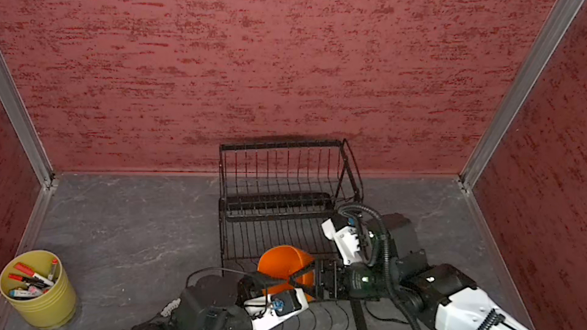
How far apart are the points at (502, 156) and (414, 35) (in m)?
0.426
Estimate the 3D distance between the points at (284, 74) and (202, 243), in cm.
44.6
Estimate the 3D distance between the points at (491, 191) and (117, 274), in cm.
99.1
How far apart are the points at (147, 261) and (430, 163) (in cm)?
82.2
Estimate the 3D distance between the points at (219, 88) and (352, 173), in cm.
38.0
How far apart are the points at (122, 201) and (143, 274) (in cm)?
24.3
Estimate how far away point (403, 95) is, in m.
1.067
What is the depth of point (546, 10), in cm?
92.0
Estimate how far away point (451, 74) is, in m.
1.028
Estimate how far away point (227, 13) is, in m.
0.909
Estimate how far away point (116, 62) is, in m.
1.003
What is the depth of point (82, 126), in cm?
115.0
